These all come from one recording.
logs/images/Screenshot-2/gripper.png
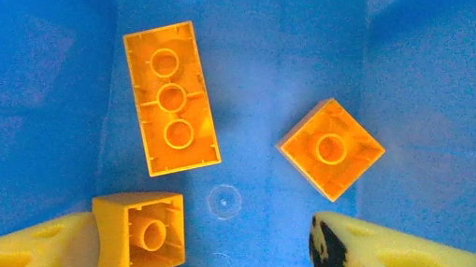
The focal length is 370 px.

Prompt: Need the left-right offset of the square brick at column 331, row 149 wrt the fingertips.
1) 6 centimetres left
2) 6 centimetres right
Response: 2

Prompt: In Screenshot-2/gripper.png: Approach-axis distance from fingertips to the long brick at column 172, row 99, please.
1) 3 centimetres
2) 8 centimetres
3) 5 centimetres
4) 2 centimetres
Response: 2

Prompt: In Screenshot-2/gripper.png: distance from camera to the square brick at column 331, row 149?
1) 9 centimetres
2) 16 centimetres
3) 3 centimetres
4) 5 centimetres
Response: 2

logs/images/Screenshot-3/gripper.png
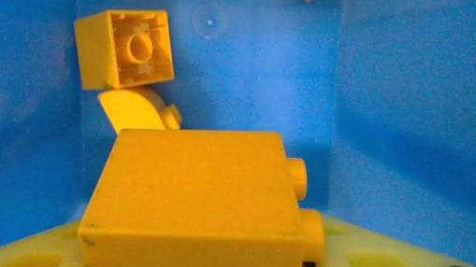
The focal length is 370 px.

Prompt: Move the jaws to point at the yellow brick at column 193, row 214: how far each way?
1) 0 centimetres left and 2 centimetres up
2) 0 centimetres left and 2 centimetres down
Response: 1

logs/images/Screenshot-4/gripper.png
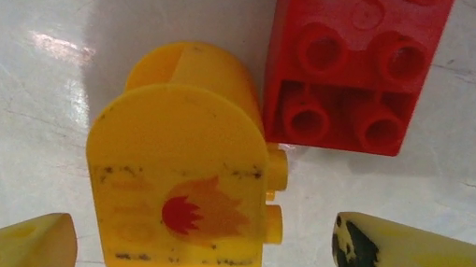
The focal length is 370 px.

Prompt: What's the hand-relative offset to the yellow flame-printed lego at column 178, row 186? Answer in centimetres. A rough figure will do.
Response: 1 centimetre left, 2 centimetres up and 1 centimetre back

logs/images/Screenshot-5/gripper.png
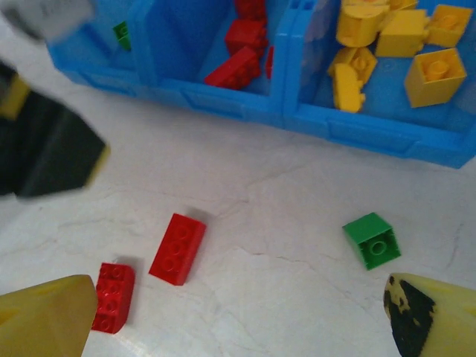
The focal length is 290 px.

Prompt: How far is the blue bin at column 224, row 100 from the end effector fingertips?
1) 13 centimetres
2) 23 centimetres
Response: 2

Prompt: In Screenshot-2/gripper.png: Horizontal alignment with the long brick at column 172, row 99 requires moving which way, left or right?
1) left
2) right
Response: 1

